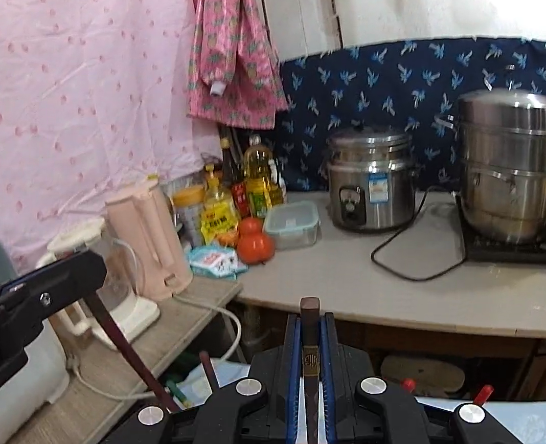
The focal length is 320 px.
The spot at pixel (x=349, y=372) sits 81 mm from the camera.
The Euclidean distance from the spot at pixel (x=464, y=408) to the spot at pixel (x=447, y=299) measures 545 mm.
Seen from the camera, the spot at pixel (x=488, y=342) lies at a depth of 534 mm.
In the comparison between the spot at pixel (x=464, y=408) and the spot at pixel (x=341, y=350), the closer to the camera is the spot at pixel (x=464, y=408).
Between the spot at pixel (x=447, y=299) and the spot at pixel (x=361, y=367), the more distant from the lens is the spot at pixel (x=447, y=299).
